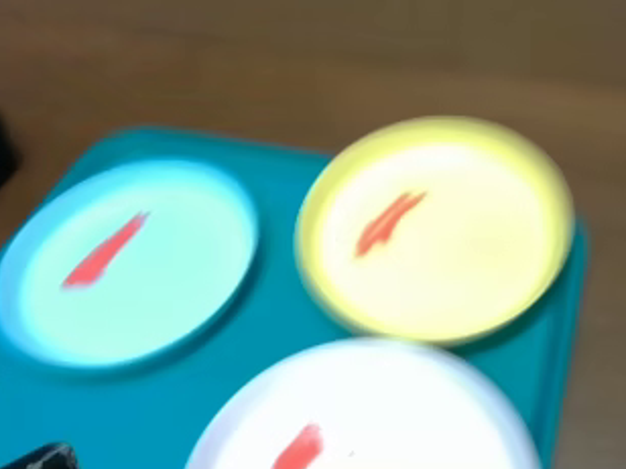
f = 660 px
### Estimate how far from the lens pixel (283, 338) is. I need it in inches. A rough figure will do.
Around 17 inches

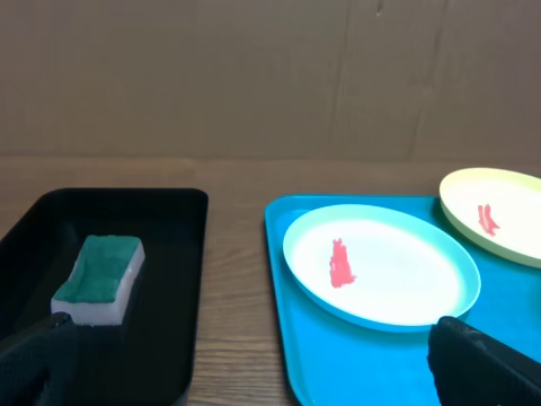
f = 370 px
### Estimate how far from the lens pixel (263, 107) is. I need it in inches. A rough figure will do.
Around 23 inches

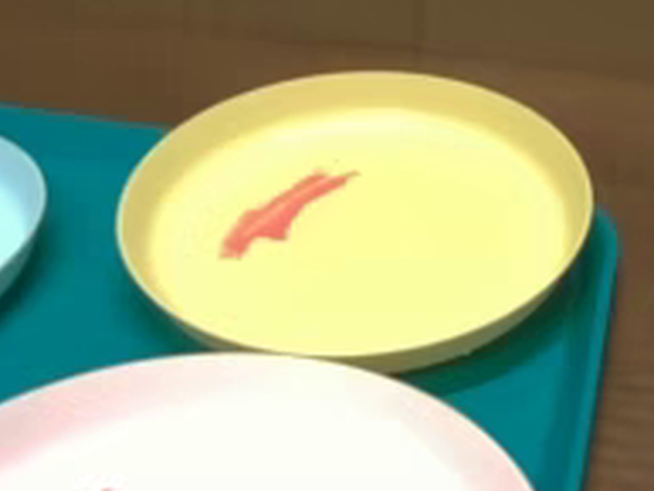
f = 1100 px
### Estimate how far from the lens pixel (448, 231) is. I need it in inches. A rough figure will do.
Around 18 inches

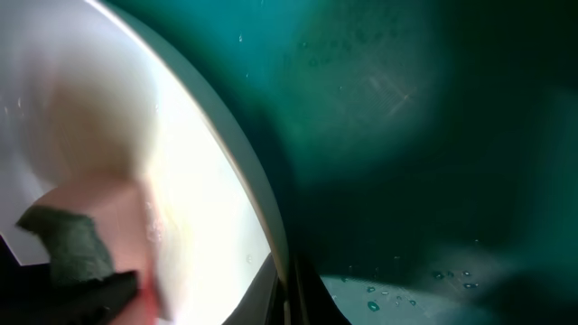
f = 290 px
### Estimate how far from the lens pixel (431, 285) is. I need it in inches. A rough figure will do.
Around 3 inches

